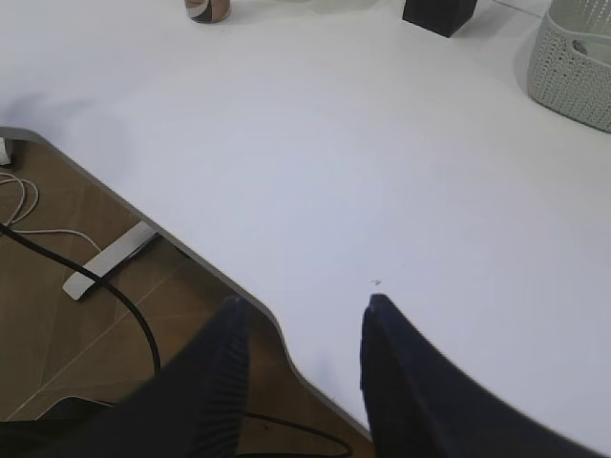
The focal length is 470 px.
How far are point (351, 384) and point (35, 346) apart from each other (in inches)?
40.17

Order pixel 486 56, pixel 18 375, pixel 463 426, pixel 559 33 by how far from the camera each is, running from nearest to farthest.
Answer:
pixel 463 426
pixel 559 33
pixel 486 56
pixel 18 375

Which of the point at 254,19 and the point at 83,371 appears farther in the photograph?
the point at 83,371

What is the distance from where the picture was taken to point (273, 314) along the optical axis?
0.361m

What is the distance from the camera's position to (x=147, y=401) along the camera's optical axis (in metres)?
0.073

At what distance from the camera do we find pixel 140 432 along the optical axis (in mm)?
65

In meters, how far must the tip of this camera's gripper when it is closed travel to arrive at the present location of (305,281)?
0.259

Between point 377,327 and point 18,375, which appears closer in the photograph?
point 377,327

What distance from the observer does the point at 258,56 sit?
0.569 meters

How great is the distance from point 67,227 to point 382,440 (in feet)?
4.495

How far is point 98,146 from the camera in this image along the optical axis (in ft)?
1.533

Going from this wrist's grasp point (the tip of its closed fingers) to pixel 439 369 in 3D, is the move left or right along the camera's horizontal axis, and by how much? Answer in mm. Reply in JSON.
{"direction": "right", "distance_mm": 24}

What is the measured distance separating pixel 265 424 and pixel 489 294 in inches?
30.51

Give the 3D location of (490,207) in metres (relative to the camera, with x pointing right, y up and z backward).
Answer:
(0.168, 0.002, -0.433)

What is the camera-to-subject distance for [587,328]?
360 mm

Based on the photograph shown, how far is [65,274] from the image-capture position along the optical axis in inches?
47.32

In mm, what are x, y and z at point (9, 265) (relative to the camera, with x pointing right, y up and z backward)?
(-772, -144, -1223)

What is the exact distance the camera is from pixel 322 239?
0.405 meters

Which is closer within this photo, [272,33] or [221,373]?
[221,373]

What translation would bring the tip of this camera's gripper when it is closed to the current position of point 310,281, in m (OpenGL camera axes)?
(0.004, -0.033, -0.257)

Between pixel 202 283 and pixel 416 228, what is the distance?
0.872 meters

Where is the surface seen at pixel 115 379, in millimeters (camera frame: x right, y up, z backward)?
(-422, -372, -1037)

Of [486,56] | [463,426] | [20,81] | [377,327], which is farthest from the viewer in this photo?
[486,56]

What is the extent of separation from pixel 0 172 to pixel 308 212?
136.1cm

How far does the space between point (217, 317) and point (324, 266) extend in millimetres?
288

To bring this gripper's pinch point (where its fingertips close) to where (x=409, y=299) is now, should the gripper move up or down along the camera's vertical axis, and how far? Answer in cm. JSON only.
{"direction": "down", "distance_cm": 4.5}

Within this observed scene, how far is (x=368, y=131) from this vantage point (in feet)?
1.617
